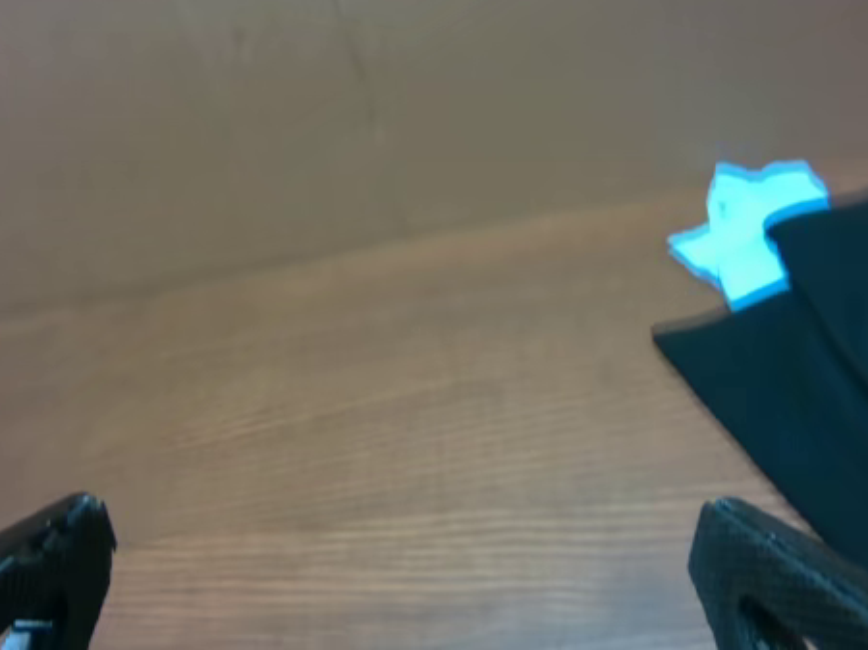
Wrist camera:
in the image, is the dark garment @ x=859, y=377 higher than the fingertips yes
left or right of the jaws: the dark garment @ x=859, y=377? right
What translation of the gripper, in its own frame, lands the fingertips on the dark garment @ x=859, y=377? right: 0.273 m, down: 0.125 m and forward: 0.250 m
